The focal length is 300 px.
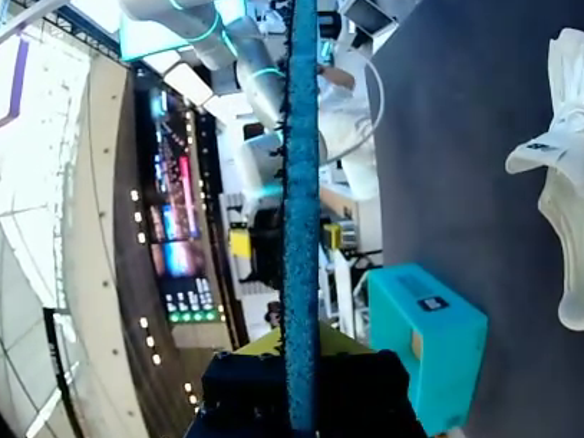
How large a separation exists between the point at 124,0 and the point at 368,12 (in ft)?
3.826

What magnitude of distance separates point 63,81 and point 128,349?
5248 mm

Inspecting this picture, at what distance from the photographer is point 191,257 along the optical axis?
7091 mm

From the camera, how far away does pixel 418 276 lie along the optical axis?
70.1 cm

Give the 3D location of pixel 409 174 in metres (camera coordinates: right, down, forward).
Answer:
(0.314, -0.118, 0.765)

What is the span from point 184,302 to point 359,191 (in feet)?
22.467

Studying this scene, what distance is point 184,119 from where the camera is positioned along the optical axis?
6.696 meters

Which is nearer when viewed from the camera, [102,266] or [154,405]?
[102,266]

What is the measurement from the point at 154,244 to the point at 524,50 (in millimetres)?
7541

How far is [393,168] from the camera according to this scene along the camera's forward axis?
88.3 cm

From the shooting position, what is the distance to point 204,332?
24.016ft

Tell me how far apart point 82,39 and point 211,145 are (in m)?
4.053

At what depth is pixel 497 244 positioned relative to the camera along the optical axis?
420mm

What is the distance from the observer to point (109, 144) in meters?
5.102

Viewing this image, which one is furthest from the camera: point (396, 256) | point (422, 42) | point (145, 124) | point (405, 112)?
point (145, 124)

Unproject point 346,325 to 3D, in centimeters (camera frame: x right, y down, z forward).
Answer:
(44.9, 89.4, 241.3)

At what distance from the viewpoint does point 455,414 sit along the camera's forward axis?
0.481 metres

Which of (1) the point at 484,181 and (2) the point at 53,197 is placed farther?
(2) the point at 53,197

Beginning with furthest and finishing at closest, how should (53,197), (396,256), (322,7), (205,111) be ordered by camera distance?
(205,111)
(53,197)
(322,7)
(396,256)

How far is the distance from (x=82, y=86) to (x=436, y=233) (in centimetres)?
638.9

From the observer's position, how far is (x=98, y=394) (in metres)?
4.203

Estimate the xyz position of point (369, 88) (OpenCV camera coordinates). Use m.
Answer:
(0.270, -0.458, 0.972)

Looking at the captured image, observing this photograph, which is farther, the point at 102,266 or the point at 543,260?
the point at 102,266
